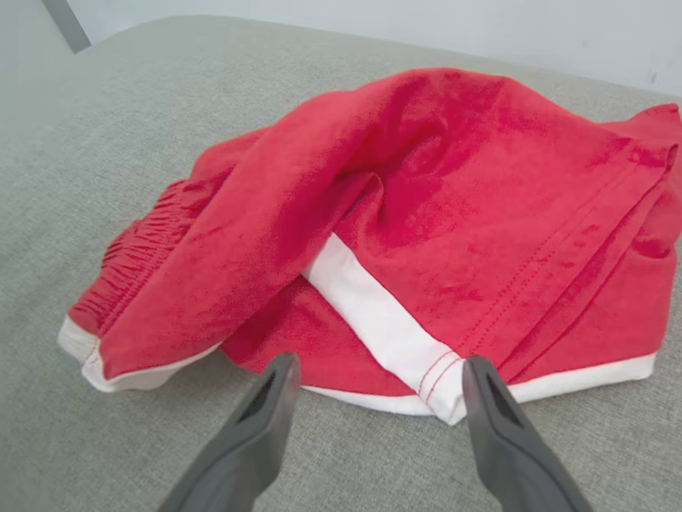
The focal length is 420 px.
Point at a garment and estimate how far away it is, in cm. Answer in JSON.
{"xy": [434, 224], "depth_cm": 18.3}
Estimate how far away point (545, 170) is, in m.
0.187
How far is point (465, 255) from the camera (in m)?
0.162
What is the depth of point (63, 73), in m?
0.385
